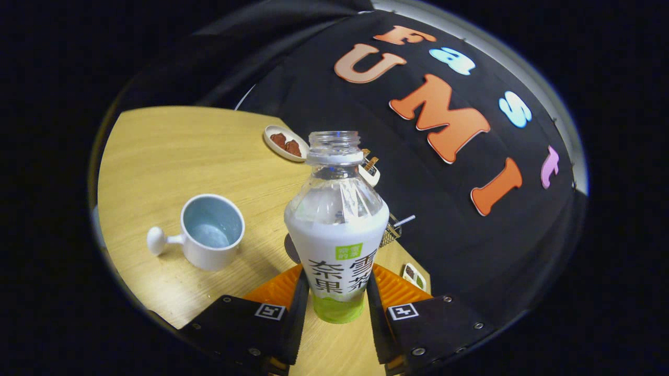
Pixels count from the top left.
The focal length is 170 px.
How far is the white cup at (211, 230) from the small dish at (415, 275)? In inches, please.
23.0in
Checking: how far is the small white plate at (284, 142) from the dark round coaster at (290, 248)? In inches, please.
18.6in
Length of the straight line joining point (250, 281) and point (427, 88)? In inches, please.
33.2in
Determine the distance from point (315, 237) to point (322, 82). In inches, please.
34.6in
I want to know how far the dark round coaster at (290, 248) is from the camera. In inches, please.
10.7in
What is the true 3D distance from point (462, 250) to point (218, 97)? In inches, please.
59.2in
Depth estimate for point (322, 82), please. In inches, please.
26.0in
